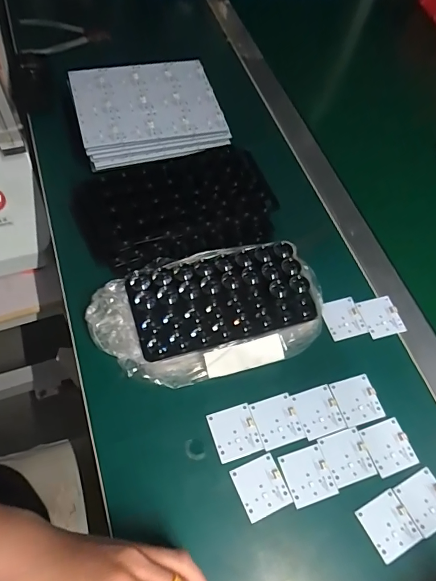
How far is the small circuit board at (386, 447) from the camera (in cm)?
41.0
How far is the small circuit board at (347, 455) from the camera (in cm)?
40.2
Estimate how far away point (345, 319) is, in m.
0.469
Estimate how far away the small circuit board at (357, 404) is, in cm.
42.9
